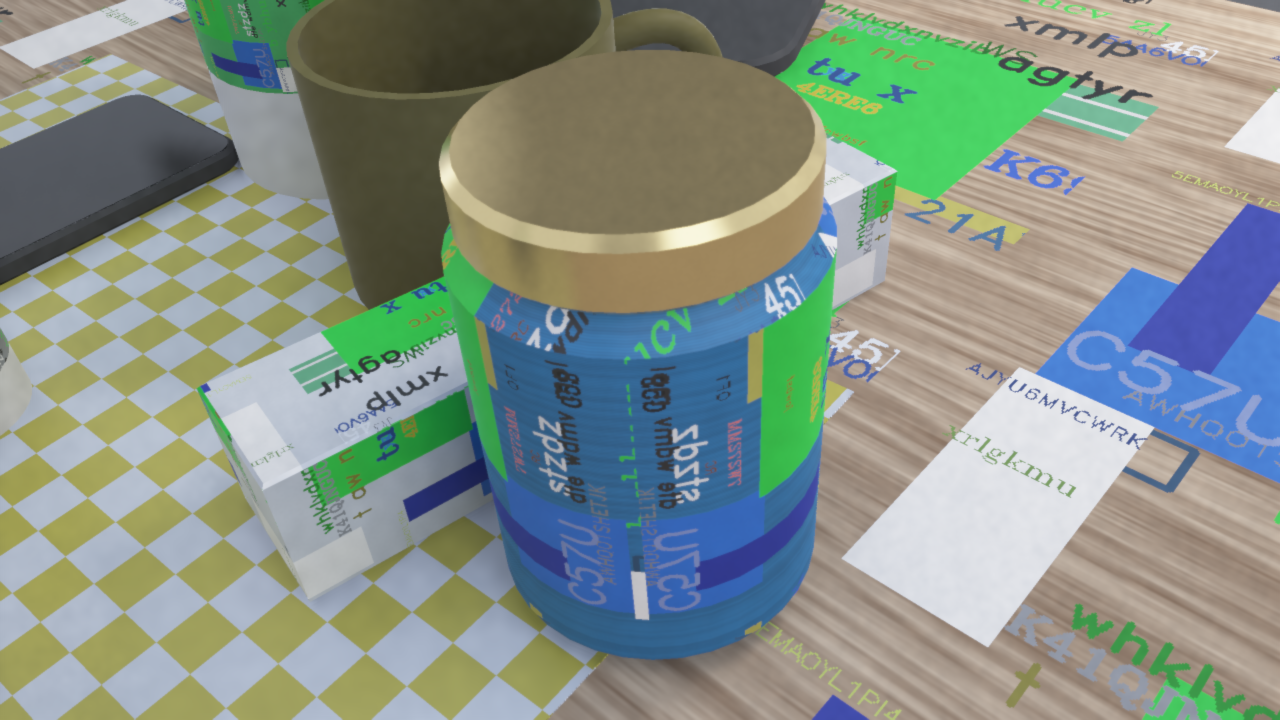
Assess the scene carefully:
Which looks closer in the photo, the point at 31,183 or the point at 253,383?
the point at 253,383

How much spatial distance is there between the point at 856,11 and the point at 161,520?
1.139 feet

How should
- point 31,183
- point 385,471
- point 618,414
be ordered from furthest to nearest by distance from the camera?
1. point 31,183
2. point 385,471
3. point 618,414

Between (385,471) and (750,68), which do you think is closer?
(750,68)

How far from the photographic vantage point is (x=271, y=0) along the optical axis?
0.325 m

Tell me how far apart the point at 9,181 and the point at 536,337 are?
0.978 feet

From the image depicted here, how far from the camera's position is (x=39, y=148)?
0.394 metres

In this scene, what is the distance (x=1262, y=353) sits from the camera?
0.942 ft

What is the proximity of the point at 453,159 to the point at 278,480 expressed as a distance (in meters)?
0.084

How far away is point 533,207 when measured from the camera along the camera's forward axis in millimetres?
163

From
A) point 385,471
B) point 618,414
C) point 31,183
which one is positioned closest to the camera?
point 618,414

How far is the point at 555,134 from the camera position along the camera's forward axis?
18.0cm

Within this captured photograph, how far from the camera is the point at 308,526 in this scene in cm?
23.0

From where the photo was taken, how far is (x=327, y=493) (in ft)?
0.749

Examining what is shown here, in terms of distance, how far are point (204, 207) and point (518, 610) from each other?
0.213 metres

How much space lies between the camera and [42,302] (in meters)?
0.336

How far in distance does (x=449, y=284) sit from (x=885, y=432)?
0.134m

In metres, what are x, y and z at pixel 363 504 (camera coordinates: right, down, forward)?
(-0.061, 0.032, 0.236)

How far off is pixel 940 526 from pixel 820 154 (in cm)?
11.3

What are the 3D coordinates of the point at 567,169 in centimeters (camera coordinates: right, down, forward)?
(-1.2, -3.0, 17.1)

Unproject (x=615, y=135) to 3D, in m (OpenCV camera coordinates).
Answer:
(-0.004, -0.037, 0.178)

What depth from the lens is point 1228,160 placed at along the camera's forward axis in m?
0.359
